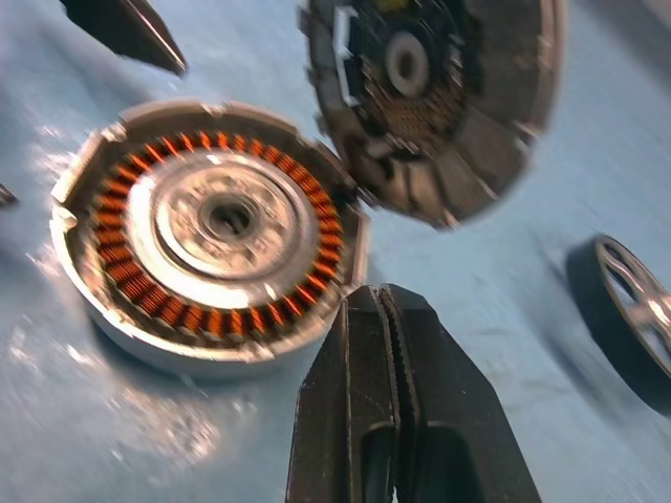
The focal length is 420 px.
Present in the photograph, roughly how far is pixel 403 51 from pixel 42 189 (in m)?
0.136

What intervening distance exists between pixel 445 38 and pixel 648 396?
189 mm

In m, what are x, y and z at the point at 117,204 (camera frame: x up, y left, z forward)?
(0.015, 0.068, 0.130)

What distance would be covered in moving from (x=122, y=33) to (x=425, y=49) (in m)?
0.127

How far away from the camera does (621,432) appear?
0.186 metres

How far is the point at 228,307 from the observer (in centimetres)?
12.5

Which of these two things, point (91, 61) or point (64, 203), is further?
point (91, 61)

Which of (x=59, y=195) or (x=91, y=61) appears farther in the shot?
(x=91, y=61)

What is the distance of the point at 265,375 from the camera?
0.471 feet

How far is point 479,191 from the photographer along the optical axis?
0.339ft

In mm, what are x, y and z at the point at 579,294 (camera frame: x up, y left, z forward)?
(-23, -130, 215)

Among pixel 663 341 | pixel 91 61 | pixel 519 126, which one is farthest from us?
pixel 663 341

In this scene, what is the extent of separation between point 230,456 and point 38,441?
0.179 feet

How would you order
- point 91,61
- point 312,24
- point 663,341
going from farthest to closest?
point 663,341 → point 91,61 → point 312,24

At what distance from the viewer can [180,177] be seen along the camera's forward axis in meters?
0.139

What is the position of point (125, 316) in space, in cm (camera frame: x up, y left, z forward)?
(-1.9, 5.8, 11.6)

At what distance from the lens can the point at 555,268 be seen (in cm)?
22.4

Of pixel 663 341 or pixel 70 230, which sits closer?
pixel 70 230

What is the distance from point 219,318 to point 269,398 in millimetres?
37

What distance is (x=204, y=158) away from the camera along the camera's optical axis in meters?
0.146

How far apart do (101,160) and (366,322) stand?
10.7 centimetres

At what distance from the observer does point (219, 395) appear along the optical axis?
0.136 metres

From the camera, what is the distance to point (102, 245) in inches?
4.86
